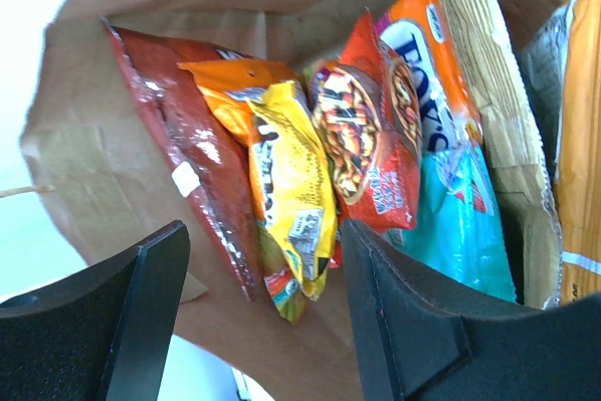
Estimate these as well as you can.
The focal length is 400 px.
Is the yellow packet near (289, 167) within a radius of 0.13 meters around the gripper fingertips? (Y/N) Y
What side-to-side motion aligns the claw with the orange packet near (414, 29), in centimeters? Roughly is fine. Roughly 9 centimeters right for the orange packet near (414, 29).
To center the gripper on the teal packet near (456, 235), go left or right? Right, judging by the image.
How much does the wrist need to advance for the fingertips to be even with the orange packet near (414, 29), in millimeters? Roughly 137 millimeters.
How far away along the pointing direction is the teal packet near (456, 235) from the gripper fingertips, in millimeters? 8 millimeters forward.
